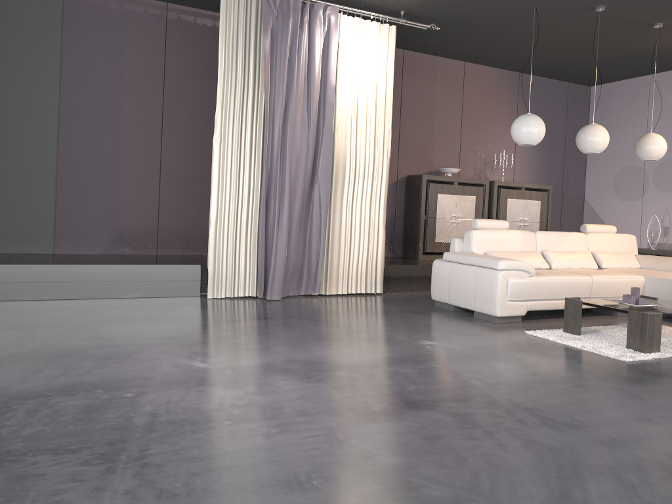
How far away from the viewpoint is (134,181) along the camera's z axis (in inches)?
242

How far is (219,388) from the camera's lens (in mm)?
2772

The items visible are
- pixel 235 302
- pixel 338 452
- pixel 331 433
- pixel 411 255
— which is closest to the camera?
pixel 338 452

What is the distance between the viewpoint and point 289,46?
5.47 meters

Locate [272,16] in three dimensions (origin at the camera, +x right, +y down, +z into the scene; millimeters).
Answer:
(-594, -1923, 5395)

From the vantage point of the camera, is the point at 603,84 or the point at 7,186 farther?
the point at 603,84

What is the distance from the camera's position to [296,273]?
18.6 ft

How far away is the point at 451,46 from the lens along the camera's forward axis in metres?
7.30

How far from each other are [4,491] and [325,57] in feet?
15.5

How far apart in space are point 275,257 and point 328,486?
3691mm

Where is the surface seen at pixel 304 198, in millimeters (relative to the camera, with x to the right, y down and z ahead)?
(-303, -241, 5659)

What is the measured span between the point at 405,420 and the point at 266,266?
126 inches

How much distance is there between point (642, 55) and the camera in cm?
729

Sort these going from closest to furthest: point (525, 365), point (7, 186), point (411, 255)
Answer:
point (525, 365), point (7, 186), point (411, 255)

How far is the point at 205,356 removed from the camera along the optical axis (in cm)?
333

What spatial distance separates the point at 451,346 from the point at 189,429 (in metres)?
2.13

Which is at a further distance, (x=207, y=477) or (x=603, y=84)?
(x=603, y=84)

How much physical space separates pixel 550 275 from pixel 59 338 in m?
3.85

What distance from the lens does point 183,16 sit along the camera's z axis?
20.6 ft

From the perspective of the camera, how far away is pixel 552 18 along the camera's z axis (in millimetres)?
6126

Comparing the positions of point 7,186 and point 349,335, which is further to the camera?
point 7,186

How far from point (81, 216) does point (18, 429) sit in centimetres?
409

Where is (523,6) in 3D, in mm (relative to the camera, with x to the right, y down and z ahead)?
(1872, -2169, 5809)
